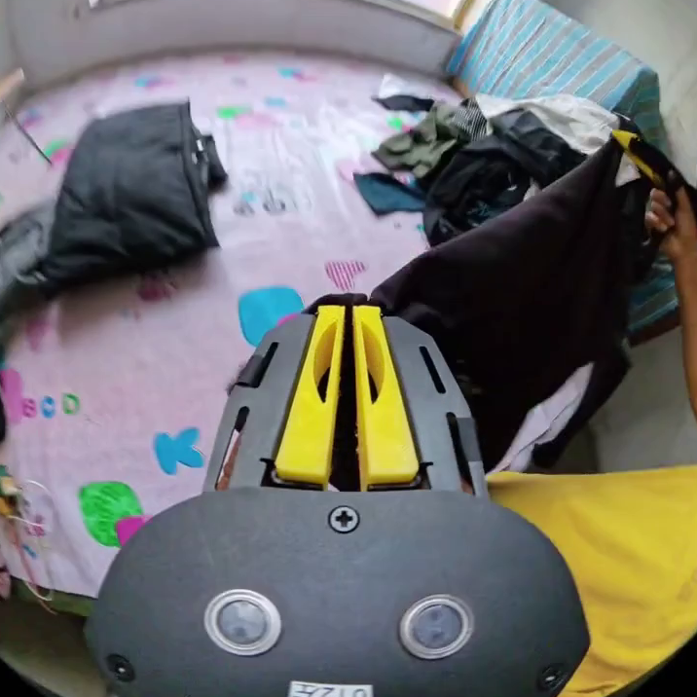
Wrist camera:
<question>Tell me how far into the scene the spot at (404,97) sits, measured from the camera. Report lengths in cm.</question>
<answer>109.5</answer>
<question>So how far away from us is the spot at (199,447) in this picture (cm)?</question>
<answer>45.8</answer>
<question>Report the depth value at the spot at (209,268). Report lengths in cm.</question>
<answer>56.0</answer>
<question>What is the true 3D distance from the spot at (199,447) to the spot at (161,396) (cm)?</question>
<answer>12.3</answer>
<question>What's the range from the camera to the spot at (205,175) (cm)?</question>
<answer>54.9</answer>
<question>Estimate the distance from the camera to the spot at (349,257). Report lengths in cm.</question>
<answer>68.1</answer>
<question>How far off is the spot at (151,337) from whoever took this picture (cm)?</question>
<answer>47.8</answer>
